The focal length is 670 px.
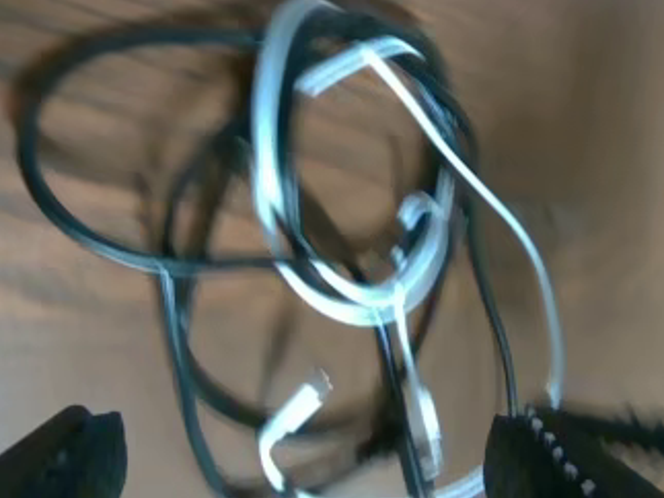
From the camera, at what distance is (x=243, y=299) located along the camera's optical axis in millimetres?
218

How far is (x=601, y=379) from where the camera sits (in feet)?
1.496

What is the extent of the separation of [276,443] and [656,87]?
31.2cm

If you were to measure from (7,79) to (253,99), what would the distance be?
0.068m

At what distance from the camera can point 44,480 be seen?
79 millimetres

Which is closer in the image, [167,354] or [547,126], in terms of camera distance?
[167,354]

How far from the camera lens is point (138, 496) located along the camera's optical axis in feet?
0.687

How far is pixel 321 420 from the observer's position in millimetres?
262

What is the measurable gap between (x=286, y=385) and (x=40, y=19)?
0.147 meters

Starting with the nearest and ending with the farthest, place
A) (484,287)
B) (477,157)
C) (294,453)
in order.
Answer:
(294,453) → (477,157) → (484,287)

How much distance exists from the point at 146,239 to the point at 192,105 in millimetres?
40

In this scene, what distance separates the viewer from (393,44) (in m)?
0.226

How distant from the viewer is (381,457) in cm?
29.6

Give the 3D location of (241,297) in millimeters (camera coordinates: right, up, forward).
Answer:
(-30, -15, 217)

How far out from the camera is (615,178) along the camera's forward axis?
393 mm

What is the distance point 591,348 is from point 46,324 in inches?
13.80

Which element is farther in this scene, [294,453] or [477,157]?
[477,157]

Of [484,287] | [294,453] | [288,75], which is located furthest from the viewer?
[484,287]

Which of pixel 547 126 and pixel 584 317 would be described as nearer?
pixel 547 126

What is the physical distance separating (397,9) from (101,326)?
0.145 metres

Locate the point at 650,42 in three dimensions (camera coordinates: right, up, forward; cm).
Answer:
(18.2, 11.8, 38.0)

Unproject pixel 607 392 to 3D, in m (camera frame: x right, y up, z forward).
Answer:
(0.187, -0.097, 0.468)

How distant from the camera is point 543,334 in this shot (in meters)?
0.377
